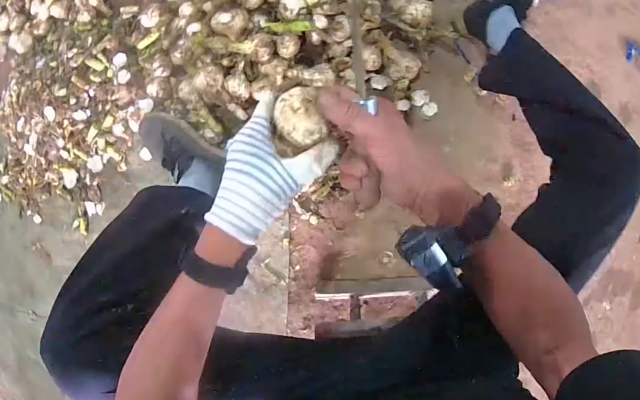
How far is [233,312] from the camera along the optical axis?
734mm

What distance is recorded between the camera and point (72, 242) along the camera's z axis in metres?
0.742

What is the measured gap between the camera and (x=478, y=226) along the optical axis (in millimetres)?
307

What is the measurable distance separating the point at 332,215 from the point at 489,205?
1.374ft

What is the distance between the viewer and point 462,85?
0.669 meters

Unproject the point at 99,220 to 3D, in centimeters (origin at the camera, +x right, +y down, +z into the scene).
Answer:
(-50.4, 5.6, 72.9)

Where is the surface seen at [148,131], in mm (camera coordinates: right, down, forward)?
(-333, -131, 647)

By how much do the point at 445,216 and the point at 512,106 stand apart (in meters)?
0.521

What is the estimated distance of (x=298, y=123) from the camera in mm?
312

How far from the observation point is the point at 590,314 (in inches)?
30.01

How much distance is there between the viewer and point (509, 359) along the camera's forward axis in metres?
0.393

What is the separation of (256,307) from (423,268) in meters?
0.500

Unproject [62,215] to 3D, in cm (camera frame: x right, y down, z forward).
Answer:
(-62.6, 5.0, 73.2)

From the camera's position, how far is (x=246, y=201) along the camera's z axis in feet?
1.060

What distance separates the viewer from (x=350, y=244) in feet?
2.354

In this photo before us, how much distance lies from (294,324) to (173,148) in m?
0.424
